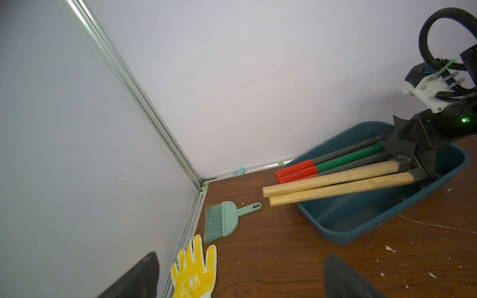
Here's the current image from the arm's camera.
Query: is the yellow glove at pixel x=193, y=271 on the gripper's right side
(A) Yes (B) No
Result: (B) No
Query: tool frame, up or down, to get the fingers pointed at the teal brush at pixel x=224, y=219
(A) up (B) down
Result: (B) down
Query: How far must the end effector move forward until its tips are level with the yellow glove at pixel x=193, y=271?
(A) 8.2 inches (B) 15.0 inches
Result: (A) 8.2 inches
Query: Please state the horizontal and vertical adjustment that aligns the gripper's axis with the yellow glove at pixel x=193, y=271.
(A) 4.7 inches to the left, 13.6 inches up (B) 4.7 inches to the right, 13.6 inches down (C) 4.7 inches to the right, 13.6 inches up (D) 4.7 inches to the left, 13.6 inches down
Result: (D) 4.7 inches to the left, 13.6 inches down
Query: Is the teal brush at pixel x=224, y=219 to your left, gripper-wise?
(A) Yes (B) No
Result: (A) Yes
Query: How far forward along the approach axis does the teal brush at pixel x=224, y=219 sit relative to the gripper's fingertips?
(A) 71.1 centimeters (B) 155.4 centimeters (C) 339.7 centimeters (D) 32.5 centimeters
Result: (D) 32.5 centimeters
